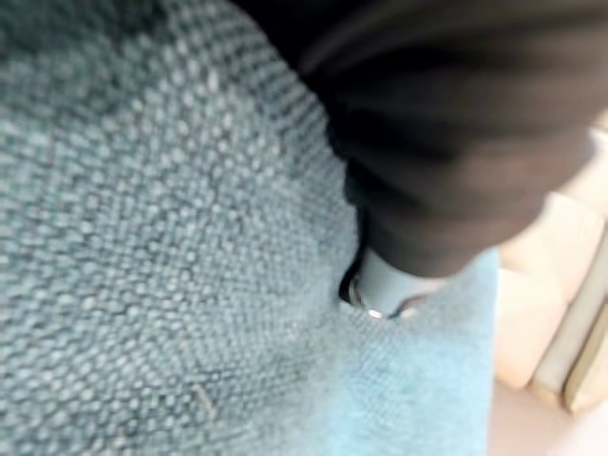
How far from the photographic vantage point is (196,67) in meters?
0.054

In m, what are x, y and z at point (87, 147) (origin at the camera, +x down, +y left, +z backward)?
(-0.016, 0.036, -0.049)

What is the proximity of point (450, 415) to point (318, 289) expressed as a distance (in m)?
0.107

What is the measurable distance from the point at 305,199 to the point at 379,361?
0.069m

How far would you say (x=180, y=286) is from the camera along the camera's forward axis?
62mm

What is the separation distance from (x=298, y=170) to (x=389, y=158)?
22mm

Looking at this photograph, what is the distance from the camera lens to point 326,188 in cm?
7.8

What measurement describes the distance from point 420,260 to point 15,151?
7.9 cm

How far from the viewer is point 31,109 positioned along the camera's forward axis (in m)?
0.044

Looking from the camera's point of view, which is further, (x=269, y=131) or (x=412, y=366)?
(x=412, y=366)

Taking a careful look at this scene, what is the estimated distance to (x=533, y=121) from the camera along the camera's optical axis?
0.046 metres

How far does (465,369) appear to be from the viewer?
14.0cm

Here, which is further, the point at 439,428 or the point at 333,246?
the point at 439,428

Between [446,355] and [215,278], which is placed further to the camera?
[446,355]

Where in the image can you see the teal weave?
(171,286)

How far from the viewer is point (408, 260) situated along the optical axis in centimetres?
7.5

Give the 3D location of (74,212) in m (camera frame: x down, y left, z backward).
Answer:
(-0.006, 0.039, -0.050)

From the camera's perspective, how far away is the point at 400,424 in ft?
0.394
